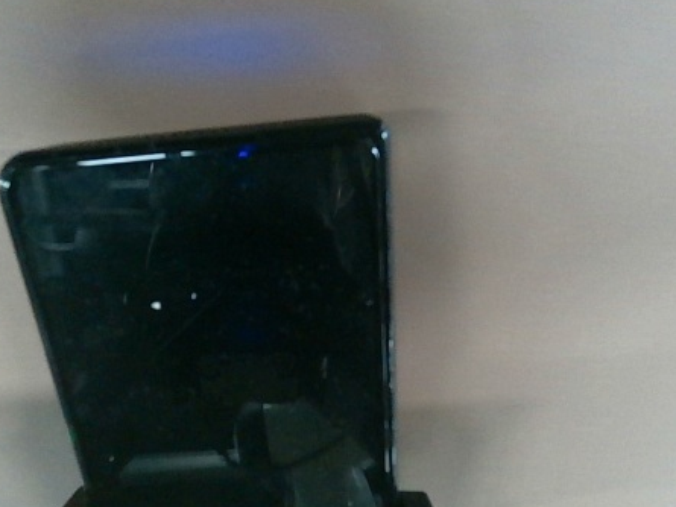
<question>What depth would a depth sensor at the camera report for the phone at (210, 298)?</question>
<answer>11.0 centimetres</answer>
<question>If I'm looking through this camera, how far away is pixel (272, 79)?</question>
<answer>11.4 centimetres</answer>
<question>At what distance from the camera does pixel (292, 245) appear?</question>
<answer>10.8 centimetres</answer>
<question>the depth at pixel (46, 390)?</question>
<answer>13.6 centimetres</answer>
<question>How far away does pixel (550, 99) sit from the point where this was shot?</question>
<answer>11.9 centimetres</answer>
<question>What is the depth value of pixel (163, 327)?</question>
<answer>11.1 centimetres</answer>
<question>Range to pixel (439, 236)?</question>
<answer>12.9 centimetres</answer>
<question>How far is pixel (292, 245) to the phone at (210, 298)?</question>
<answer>1.9 centimetres</answer>
